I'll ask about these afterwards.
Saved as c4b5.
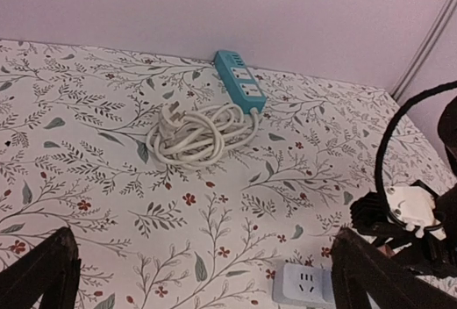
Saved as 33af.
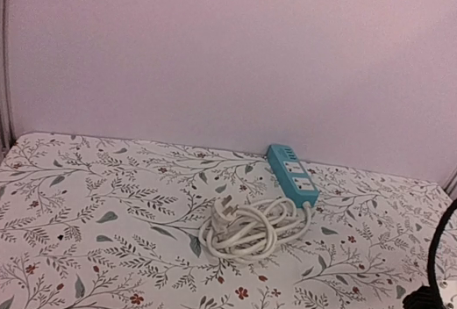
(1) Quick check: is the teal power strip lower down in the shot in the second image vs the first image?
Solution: yes
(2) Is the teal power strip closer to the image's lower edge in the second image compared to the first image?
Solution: yes
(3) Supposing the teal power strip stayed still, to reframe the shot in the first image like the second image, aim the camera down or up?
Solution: up
